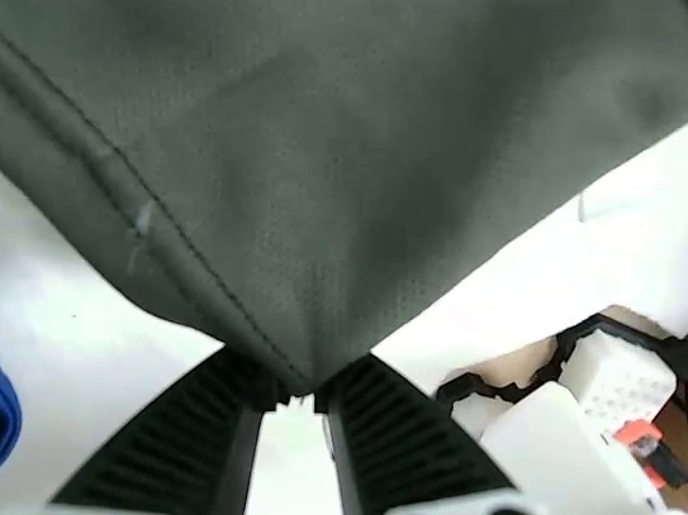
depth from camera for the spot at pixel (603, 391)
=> 0.236m
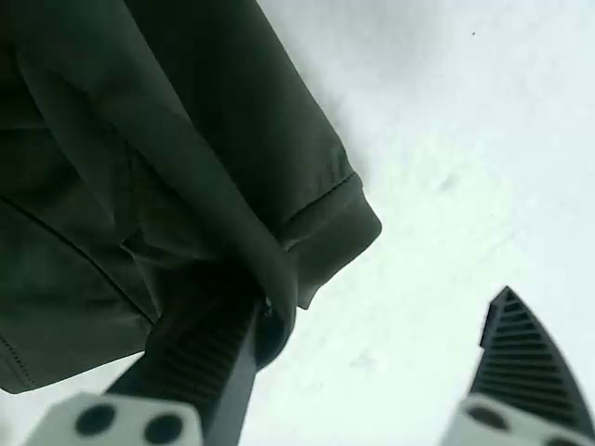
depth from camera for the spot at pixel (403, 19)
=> 0.156m
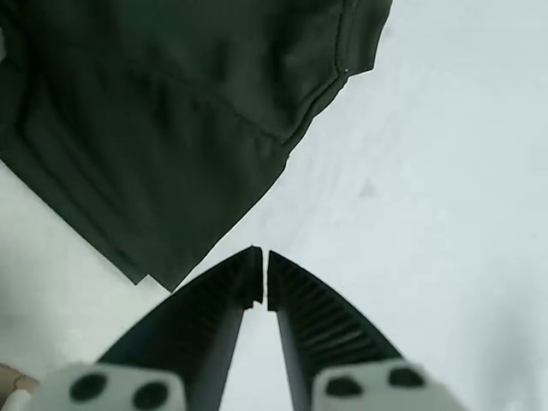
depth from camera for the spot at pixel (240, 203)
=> 0.214m
